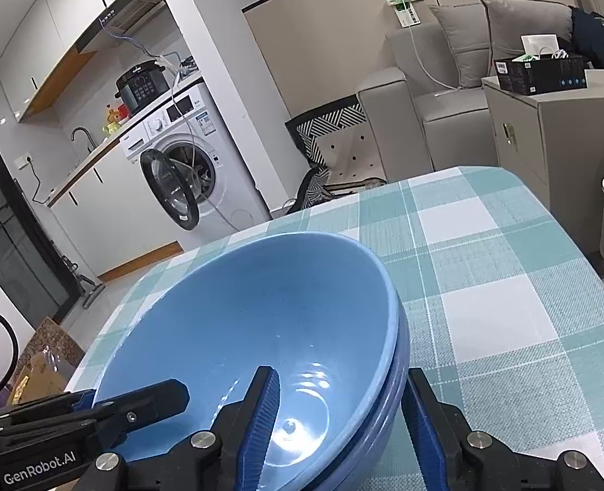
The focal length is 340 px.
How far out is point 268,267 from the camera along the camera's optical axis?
0.210m

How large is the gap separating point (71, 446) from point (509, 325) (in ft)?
0.857

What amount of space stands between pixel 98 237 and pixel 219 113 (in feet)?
4.853

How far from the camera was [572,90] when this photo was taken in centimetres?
46.3

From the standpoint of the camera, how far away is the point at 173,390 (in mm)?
156

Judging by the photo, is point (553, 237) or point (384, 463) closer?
point (384, 463)

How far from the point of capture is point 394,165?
1.223 m

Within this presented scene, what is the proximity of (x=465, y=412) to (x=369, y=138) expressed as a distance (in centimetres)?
194.0

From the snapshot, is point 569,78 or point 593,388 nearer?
point 593,388

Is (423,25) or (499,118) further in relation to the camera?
(423,25)

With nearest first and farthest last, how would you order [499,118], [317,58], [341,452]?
[341,452], [499,118], [317,58]

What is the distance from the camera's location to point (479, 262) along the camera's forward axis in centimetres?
26.5

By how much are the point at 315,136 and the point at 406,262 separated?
1807 millimetres

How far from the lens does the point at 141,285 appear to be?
1.960 feet

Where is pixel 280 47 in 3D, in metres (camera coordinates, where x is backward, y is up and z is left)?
(-1.731, 1.180, 0.158)

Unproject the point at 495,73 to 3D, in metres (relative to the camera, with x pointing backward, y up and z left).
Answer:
(-1.160, 0.803, -0.815)

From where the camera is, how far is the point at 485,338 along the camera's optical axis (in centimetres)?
20.0

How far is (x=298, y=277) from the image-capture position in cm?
20.2

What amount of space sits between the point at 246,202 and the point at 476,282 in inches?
60.30

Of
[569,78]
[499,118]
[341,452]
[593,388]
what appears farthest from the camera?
[499,118]

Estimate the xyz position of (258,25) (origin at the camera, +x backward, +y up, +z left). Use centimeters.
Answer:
(-167.4, 131.8, 29.3)

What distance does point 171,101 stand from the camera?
145.7 cm

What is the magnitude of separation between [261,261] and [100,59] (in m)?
2.750
